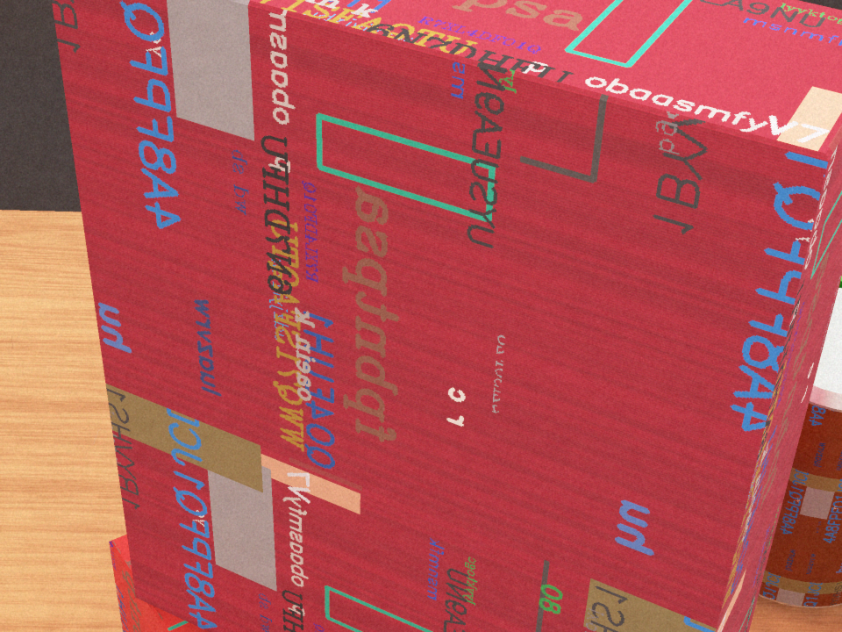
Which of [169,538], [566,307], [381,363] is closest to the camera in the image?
[566,307]

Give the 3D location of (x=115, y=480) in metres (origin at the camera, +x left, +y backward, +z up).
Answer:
(0.132, -0.599, -0.071)

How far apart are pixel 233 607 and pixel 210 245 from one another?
0.127 metres

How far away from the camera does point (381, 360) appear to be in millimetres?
316

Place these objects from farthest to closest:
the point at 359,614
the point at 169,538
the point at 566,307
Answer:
the point at 169,538 > the point at 359,614 > the point at 566,307

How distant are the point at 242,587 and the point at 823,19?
220 mm

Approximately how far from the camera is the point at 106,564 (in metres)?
0.560

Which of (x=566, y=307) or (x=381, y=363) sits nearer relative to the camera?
(x=566, y=307)

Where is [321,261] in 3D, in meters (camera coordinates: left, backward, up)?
(0.022, -0.308, 0.012)

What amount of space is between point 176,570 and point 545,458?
0.473ft

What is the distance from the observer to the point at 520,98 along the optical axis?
260 millimetres

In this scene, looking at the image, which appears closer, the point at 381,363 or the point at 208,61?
the point at 208,61

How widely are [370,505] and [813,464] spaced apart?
0.223m

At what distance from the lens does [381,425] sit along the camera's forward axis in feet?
1.075

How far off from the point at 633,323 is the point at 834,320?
0.271 meters

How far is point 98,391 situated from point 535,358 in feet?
1.294

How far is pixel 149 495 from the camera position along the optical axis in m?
0.390

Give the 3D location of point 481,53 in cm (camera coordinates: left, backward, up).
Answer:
(-1.2, -26.4, 5.0)

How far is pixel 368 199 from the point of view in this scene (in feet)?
0.957

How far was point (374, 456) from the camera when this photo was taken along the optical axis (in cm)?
33.5

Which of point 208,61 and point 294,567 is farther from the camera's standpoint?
point 294,567

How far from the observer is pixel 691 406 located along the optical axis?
28.0 centimetres

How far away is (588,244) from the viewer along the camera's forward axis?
27.1 centimetres
